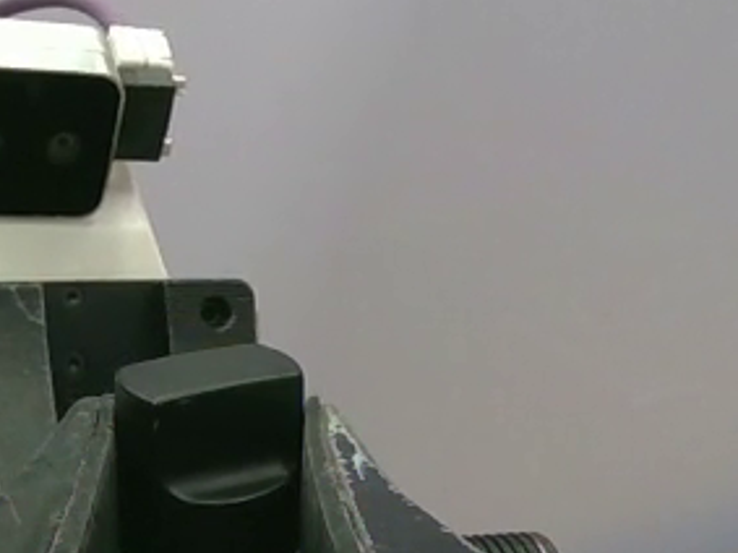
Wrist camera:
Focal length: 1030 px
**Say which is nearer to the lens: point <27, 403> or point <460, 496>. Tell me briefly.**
Going with point <27, 403>.

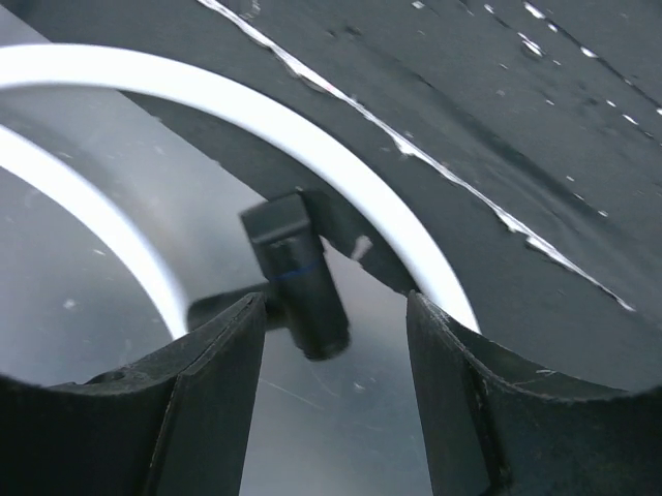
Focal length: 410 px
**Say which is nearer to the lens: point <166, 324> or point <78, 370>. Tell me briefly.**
Going with point <166, 324>.

